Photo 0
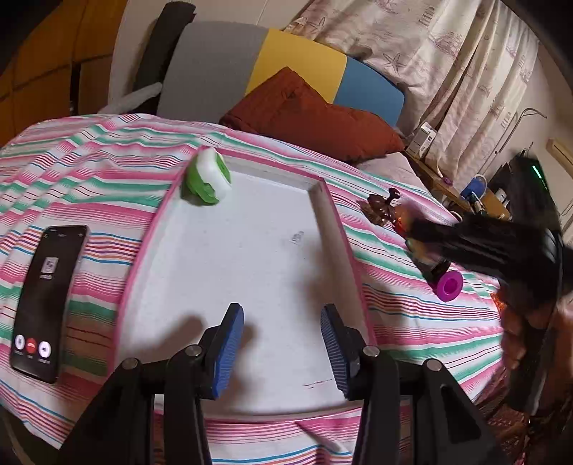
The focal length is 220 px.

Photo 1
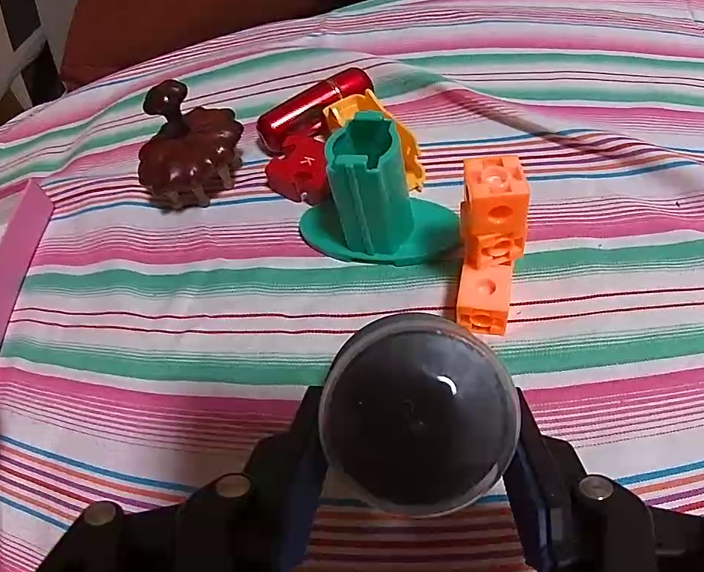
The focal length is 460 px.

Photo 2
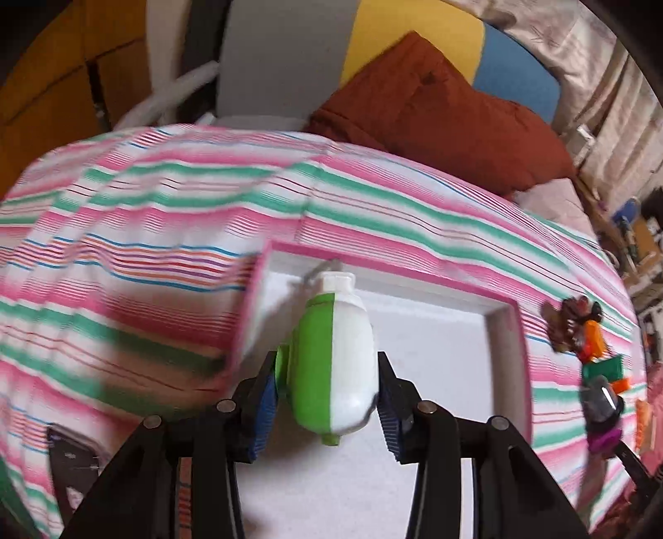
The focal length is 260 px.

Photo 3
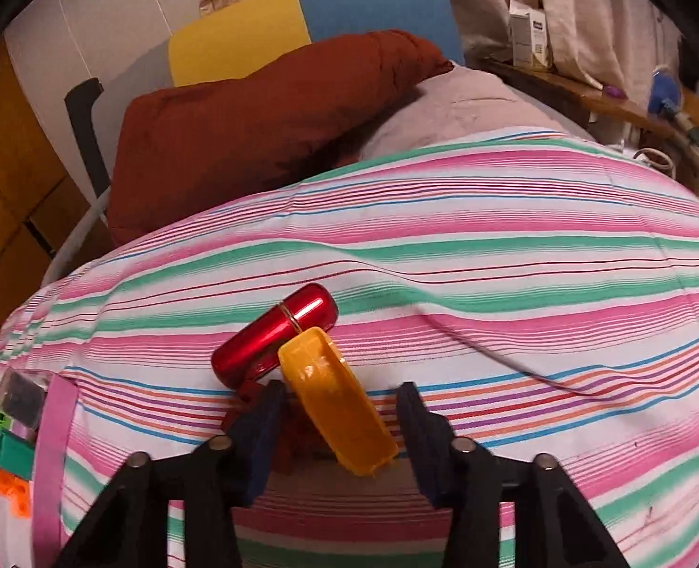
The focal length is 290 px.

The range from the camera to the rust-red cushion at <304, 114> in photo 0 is 18.8 inches.
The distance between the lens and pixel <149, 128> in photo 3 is 11.8 inches.
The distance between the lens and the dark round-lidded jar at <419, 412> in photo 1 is 3.3 inches.
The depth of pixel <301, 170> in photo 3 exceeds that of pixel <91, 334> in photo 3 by 5.7 inches.
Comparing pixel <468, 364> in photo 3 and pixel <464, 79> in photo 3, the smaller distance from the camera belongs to pixel <468, 364> in photo 3.
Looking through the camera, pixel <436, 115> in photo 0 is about 35.4 inches away.
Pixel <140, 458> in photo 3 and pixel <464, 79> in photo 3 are 21.2 inches apart.
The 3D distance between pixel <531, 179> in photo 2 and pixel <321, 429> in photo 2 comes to 20.0 inches.
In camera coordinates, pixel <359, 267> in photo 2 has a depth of 5.8 inches.
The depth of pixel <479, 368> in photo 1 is 3.4 inches.
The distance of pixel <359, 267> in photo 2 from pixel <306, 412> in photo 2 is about 3.5 inches.
